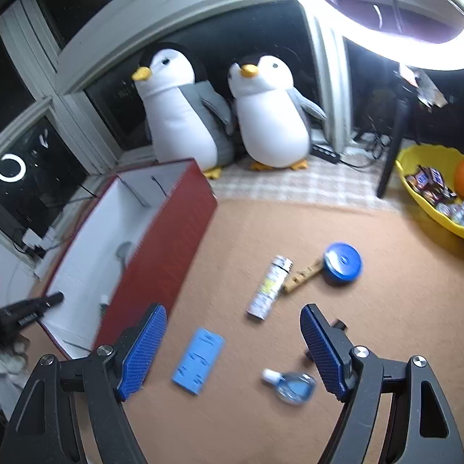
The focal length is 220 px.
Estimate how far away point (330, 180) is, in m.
0.333
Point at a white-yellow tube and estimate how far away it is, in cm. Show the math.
Location: (269, 286)
Endpoints: (254, 318), (286, 257)
Apparent span = √((286 − 254)² + (318 − 257)²) = 69 px
True span ≈ 8.4 cm
Depth = focal length × true span ÷ apparent span = 220 × 8.4 ÷ 69 = 26.8 cm
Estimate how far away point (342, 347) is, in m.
0.072
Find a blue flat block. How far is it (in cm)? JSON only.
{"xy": [198, 361], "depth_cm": 23.2}
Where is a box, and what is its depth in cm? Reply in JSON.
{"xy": [164, 246], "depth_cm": 25.8}
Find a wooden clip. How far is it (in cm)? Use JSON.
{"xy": [303, 277], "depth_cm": 24.7}
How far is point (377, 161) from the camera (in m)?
0.320
